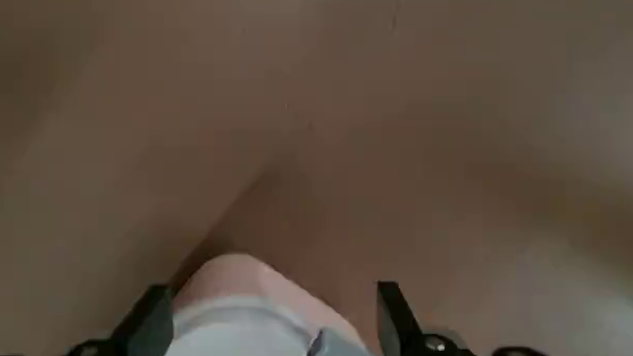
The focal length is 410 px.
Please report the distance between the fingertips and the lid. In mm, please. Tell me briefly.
Straight-line range from the fingertips to the lid: 128 mm.
